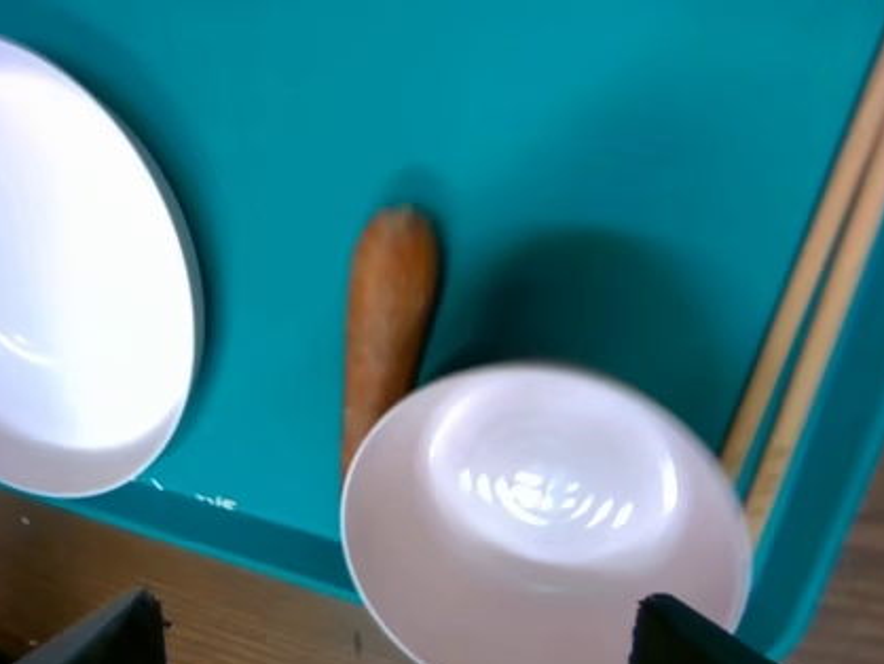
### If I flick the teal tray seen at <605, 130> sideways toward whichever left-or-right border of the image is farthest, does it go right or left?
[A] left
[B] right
[A]

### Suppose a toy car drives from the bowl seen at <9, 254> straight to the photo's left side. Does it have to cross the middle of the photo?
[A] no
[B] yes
[A]

